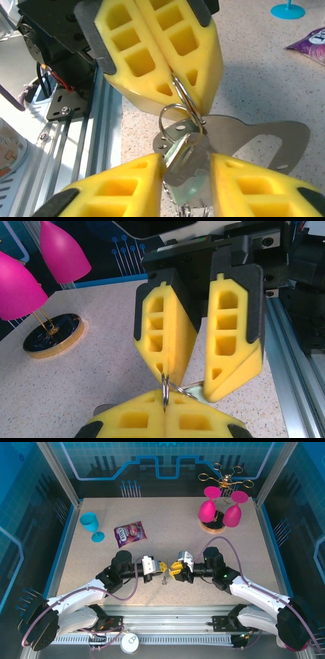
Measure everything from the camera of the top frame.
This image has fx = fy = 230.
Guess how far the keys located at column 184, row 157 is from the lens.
It's about 3.6 inches away.
